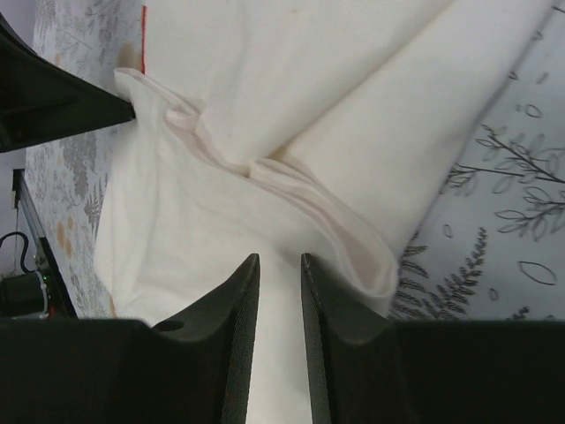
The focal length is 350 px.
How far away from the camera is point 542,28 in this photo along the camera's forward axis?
10.4cm

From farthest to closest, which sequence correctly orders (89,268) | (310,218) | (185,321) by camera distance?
(89,268) → (310,218) → (185,321)

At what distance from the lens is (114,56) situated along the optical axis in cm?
32.9

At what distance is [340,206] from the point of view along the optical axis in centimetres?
14.9

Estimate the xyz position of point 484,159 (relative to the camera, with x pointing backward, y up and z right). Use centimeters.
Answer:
(-11.7, 1.9, 6.8)

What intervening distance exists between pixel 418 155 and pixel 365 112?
0.03 m

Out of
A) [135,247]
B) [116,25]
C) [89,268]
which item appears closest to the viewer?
[135,247]

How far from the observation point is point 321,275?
0.12m

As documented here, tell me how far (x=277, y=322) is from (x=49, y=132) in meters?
0.21

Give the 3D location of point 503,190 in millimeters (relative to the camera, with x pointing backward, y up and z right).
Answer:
(-113, 8, 73)

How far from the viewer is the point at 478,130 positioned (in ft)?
0.39

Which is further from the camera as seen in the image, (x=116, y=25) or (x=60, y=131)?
(x=116, y=25)

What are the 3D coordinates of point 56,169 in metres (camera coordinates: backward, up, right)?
(-0.494, 0.067, -0.325)

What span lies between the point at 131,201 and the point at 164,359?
259mm

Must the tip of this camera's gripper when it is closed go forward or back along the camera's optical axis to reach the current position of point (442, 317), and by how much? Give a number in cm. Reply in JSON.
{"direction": "back", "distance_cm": 2.0}

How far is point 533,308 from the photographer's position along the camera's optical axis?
10.9 centimetres

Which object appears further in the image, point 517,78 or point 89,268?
point 89,268

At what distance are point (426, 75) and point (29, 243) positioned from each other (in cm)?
76.0

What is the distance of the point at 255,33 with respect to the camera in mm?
164

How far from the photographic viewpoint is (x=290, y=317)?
17.1 cm

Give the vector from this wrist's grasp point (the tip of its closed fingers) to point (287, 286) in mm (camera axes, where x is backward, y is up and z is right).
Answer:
(-20, -15, 4)

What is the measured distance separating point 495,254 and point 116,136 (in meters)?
0.29

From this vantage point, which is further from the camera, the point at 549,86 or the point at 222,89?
the point at 222,89

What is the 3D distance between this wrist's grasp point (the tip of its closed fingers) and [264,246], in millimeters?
26

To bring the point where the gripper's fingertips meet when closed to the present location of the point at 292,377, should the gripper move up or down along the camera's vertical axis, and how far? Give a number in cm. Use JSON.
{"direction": "down", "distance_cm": 6.3}

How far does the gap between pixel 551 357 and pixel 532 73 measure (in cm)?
10.8

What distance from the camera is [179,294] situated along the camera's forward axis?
23.0 cm
